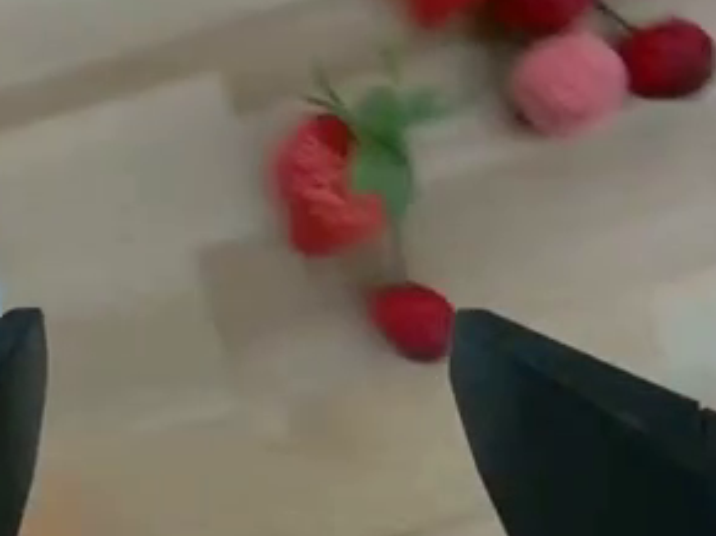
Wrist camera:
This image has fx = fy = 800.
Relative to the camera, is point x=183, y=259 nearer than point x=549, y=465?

No

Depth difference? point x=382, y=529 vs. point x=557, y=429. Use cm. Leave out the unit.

13.3

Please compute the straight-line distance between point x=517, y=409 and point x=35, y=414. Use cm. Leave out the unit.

5.6

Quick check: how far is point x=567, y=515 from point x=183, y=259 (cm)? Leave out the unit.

13.4

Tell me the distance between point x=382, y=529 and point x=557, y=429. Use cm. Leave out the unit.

14.4

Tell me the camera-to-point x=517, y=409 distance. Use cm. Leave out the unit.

9.7

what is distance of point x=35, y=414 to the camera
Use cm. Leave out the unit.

9.3

